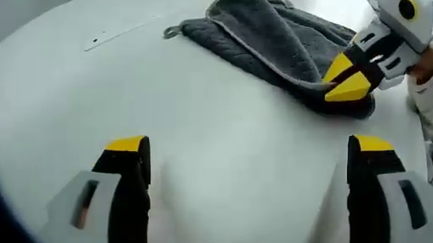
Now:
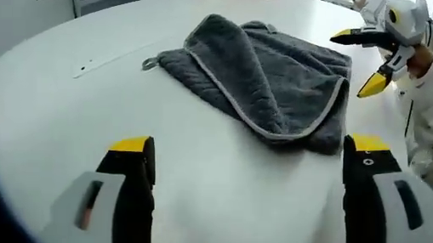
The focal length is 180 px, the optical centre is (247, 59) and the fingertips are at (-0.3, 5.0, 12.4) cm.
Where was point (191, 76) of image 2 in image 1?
[220, 43]
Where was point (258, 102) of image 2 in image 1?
[298, 65]
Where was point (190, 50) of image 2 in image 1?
[215, 19]
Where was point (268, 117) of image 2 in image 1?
[313, 77]
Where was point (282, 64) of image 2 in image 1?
[306, 34]
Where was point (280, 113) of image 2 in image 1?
[319, 75]
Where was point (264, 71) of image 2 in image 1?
[297, 38]
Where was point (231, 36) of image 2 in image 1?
[256, 7]
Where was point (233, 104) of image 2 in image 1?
[271, 67]
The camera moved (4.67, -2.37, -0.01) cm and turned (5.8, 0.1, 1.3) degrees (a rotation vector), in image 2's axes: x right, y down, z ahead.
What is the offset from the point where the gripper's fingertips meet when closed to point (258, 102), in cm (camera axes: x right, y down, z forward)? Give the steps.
In image 1: (298, 65)
Lens distortion: small
With the camera's turn undone = (298, 65) rotated by (-5.8, -0.1, -1.3) degrees = (298, 82)
Shift in x = 298 - 258 = 40 px
Pixels from centre = 298 - 247 = 51 px
Depth = (focal length * move right - pixels from centre * move ahead) / shift = (180 * 4.67 - 51 * (-0.01)) / 40 = (840.6 - (-0.51)) / 40 = 841.11 / 40 = 21.0 cm
Right of the camera ~ 1.3 cm
Down from the camera ~ 5.2 cm
From the fingertips = (right, down, depth) - fingertips = (1.3, 5.2, 21.0) - (-0.3, 5.0, 12.4) = (1.6, 0.2, 8.6) cm
Would closing now pinch that exact spot? no
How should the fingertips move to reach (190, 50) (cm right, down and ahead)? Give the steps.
In image 1: (215, 19)
Lens distortion: small
With the camera's turn undone = (215, 19) rotated by (-5.8, -0.1, -1.3) degrees = (215, 38)
Shift in x = 215 - 190 = 25 px
Pixels from centre = 215 - 247 = -32 px
Depth = (focal length * move right - pixels from centre * move ahead) / shift = (180 * 4.67 - (-32) * (-0.01)) / 25 = (840.6 - 0.32) / 25 = 840.28 / 25 = 33.6 cm
Right of the camera ~ -11.0 cm
Down from the camera ~ -1.7 cm
From the fingertips = (right, down, depth) - fingertips = (-11.0, -1.7, 33.6) - (-0.3, 5.0, 12.4) = (-10.7, -6.7, 21.2) cm
Would closing now pinch that exact spot? no
